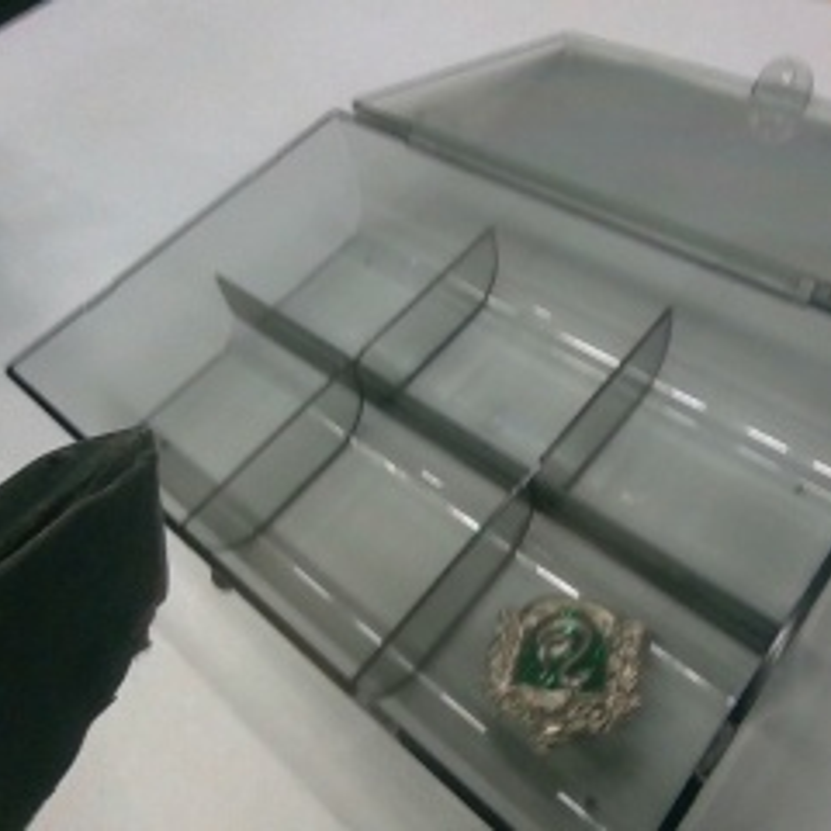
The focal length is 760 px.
Operator: Is the oval green-and-silver brooch skinnier than 3 inches?
A) No B) Yes
Robot: B
Operator: Does the oval green-and-silver brooch need moving right or left to be centred horizontally in the frame?
A) left B) right
Robot: A
